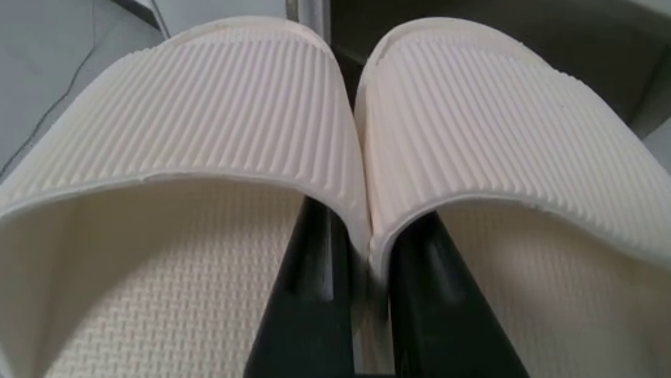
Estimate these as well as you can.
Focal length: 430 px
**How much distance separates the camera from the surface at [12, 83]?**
That's 1309 mm.

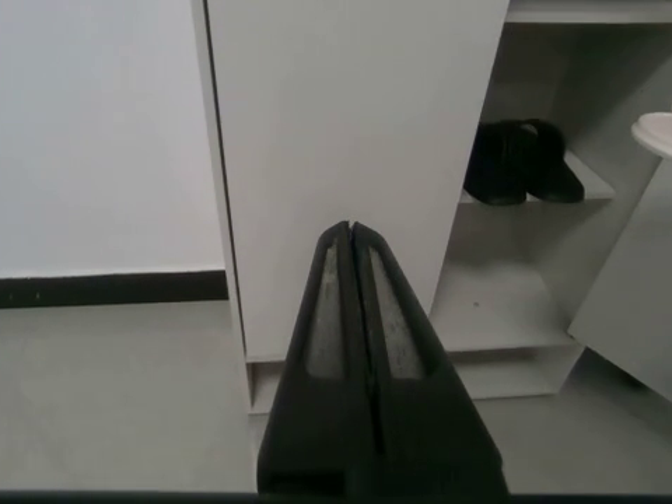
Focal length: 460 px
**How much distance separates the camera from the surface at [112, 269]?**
That's 852 mm.

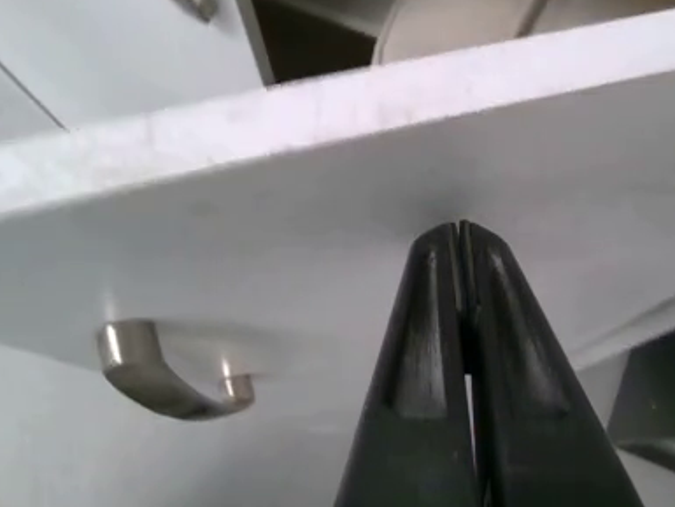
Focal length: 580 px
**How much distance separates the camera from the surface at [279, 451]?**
That's 870 mm.

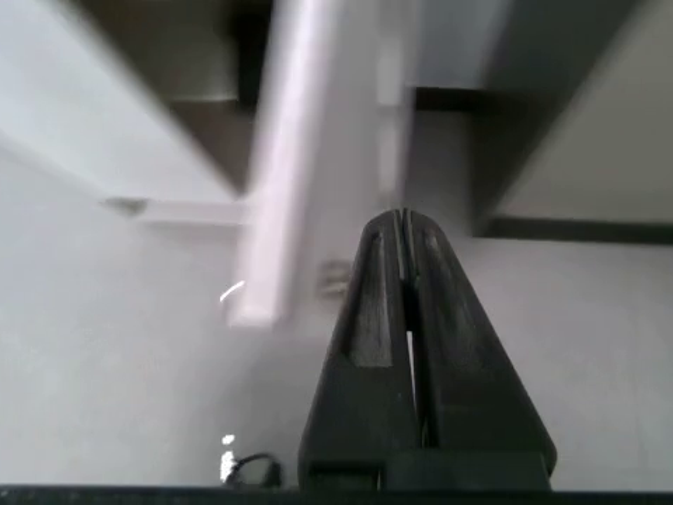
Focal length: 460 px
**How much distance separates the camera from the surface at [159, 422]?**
That's 982 mm.

